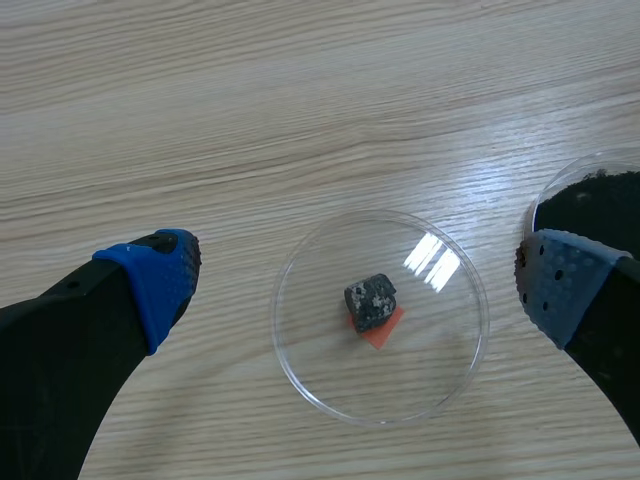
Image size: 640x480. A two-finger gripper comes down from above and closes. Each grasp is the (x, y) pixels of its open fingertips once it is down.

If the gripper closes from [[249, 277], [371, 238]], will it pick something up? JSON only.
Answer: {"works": false, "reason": "misses"}

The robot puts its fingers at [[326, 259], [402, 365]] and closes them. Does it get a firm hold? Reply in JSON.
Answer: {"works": true}

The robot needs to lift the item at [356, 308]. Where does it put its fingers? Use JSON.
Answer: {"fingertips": [[320, 298], [420, 309]]}

